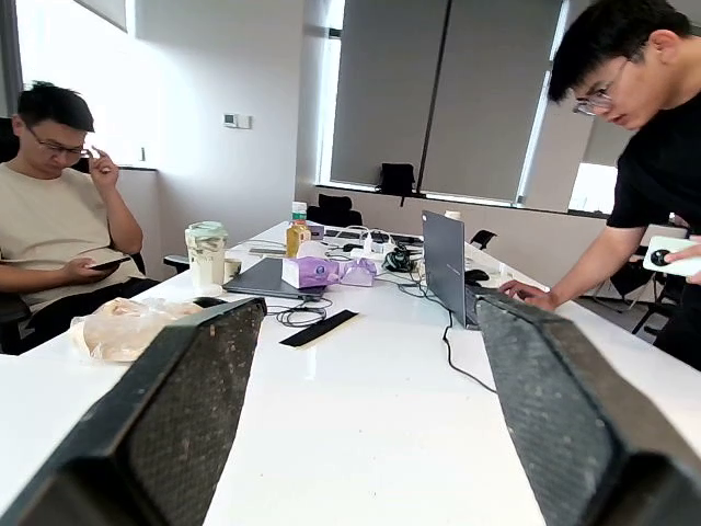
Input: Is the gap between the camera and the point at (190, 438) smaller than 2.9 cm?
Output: No
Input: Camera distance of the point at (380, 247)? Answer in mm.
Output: 1135 mm
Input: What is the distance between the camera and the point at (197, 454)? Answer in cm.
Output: 6.6 cm
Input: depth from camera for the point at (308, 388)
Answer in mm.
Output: 456 mm
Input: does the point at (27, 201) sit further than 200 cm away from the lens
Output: No
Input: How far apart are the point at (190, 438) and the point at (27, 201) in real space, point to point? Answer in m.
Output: 1.310 m
